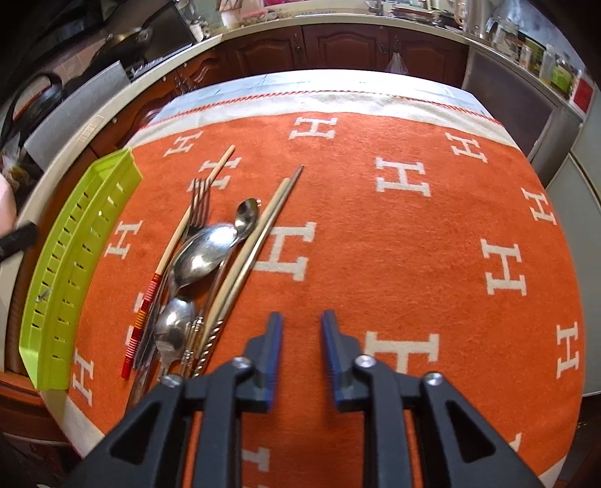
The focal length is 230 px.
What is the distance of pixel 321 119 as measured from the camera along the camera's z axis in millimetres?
221

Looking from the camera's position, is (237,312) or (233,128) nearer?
(237,312)

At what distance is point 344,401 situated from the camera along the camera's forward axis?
6.5 centimetres

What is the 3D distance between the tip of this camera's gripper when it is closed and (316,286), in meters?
0.023

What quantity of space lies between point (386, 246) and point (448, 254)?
46mm

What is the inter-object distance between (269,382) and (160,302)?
11.8 cm

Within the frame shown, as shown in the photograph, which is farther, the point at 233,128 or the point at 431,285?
the point at 233,128

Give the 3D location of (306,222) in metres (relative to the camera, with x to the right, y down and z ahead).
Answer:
(0.004, -0.025, 0.159)

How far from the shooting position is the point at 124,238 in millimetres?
183

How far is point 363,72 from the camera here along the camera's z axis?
308 mm

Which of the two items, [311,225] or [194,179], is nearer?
[311,225]

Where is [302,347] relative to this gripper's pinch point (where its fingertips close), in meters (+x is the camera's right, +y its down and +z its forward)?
(-0.001, 0.013, -0.008)

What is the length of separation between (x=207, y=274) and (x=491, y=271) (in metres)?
0.197

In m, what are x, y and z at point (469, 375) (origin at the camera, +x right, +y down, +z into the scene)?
(0.101, 0.070, 0.096)

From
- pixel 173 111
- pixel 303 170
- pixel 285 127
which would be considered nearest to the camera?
pixel 303 170

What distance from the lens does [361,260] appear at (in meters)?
0.141

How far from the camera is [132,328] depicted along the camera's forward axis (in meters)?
0.139

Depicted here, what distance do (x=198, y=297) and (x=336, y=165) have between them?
15.0 centimetres

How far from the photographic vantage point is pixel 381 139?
0.638 ft

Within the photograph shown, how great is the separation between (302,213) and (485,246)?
143mm

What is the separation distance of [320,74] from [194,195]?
0.324 metres

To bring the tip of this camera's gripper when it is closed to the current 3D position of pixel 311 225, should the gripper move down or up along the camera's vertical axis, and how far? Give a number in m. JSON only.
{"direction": "up", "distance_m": 0.060}

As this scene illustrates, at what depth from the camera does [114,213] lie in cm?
19.4

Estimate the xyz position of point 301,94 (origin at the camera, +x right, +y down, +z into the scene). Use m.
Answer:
(0.000, -0.231, 0.262)

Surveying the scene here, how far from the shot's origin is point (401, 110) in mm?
221

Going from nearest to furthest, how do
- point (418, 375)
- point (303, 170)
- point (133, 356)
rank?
point (418, 375)
point (133, 356)
point (303, 170)

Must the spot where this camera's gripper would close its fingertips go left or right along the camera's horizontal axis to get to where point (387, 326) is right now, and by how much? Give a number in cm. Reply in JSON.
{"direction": "right", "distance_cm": 4.8}
